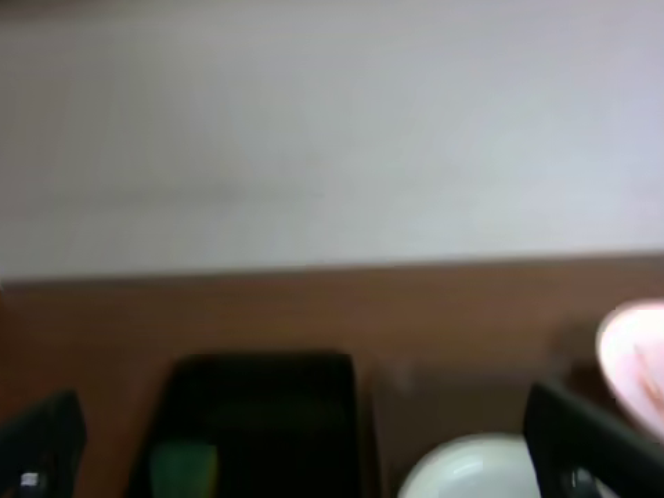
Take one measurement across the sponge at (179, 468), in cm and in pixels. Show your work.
Actual span ≈ 5.4 cm
Opposite edges: (150, 468), (216, 468)
Apparent span = 216 - 150 = 66 px
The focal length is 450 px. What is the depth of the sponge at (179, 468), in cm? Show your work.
Distance = focal length * actual span / apparent span = 450 * 5.4 / 66 = 36.8 cm
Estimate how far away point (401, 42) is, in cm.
51.1
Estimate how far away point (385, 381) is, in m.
0.470
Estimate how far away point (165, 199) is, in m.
0.618
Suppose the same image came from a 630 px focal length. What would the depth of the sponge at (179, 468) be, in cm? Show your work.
Distance = focal length * actual span / apparent span = 630 * 5.4 / 66 = 51.5 cm
